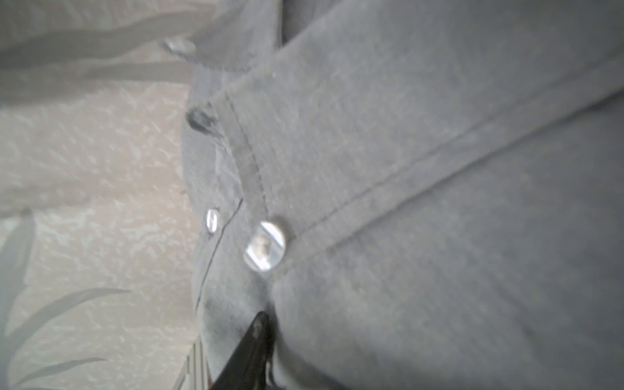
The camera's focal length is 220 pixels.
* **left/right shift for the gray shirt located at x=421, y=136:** 3.0cm right.
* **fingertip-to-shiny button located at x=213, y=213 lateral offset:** 4.9cm left.
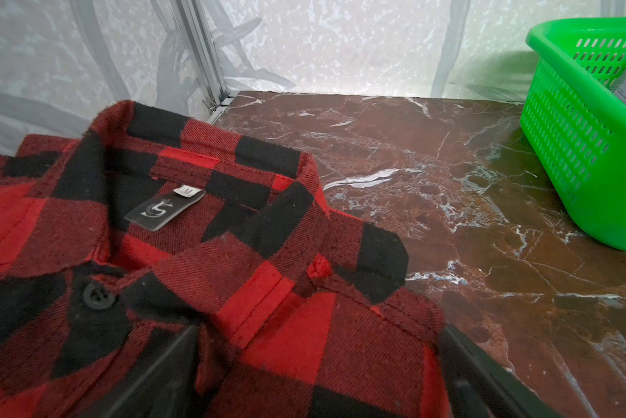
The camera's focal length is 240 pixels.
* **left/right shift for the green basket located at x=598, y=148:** 21.3cm right.
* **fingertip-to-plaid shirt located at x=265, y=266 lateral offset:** 2.4cm left.
